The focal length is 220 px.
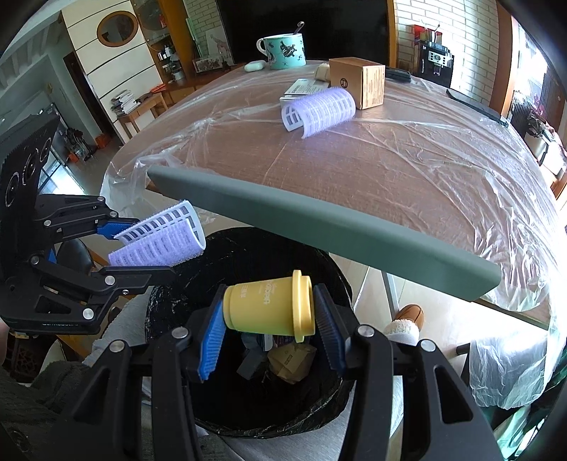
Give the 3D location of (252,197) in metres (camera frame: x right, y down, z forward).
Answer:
(-0.013, -0.026, 0.136)

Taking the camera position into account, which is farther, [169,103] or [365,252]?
[169,103]

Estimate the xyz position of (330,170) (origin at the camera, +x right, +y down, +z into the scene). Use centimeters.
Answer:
(4.5, -5.3, 16.2)

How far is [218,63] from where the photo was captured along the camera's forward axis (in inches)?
58.98

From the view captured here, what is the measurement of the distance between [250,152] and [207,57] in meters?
2.177

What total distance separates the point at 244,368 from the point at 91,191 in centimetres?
274.9

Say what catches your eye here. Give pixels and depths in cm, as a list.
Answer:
- yellow lidded cup (269,310): 9.6 cm
- teal mug (282,51): 32.1 cm
- cardboard box (358,83): 18.8 cm
- plastic-covered table (408,163): 15.4 cm
- grey-green bar (319,231): 12.9 cm
- black-lined trash bin (177,312): 26.3 cm

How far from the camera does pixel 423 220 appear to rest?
4.89 inches

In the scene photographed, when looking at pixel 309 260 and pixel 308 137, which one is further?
pixel 309 260

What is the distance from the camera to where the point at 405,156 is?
15.9cm

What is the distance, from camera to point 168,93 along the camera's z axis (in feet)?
5.931

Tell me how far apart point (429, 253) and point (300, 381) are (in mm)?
266

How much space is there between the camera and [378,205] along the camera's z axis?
0.137m

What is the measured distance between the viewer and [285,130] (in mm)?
205

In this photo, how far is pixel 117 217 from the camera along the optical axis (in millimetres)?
146

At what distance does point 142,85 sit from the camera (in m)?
1.793

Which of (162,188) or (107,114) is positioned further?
(107,114)

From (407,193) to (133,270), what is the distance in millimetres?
199
